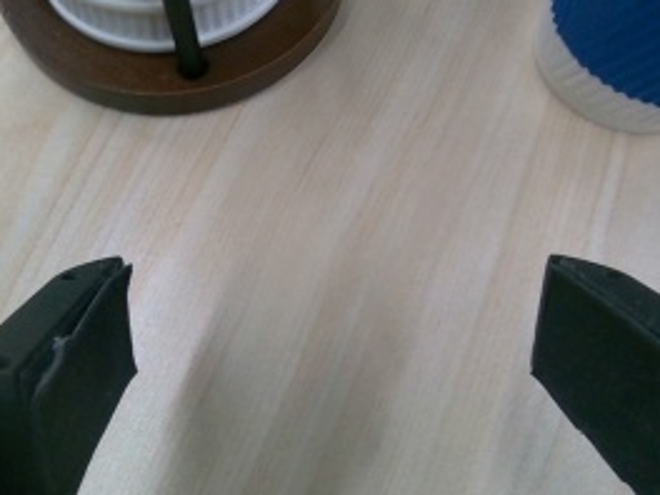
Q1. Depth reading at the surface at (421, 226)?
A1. Roughly 0.154 metres.

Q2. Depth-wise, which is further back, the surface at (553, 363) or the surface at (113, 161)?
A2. The surface at (113, 161).

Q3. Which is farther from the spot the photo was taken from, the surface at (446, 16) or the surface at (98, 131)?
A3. The surface at (446, 16).

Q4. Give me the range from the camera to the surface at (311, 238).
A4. Roughly 0.149 metres.

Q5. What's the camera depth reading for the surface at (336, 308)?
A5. Roughly 0.144 metres.

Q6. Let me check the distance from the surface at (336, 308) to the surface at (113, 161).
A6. Roughly 0.075 metres.

